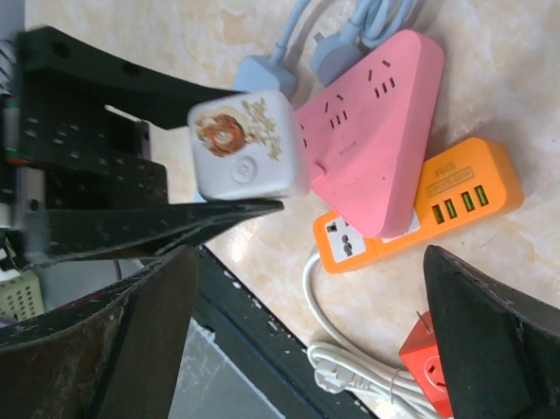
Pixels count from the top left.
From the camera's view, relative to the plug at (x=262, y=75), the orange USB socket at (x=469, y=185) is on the right.
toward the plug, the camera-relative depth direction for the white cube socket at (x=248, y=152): farther
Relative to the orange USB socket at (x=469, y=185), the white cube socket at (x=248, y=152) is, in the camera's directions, 131 mm left, 17 mm up and 37 mm back.
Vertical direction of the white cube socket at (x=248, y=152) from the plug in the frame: down
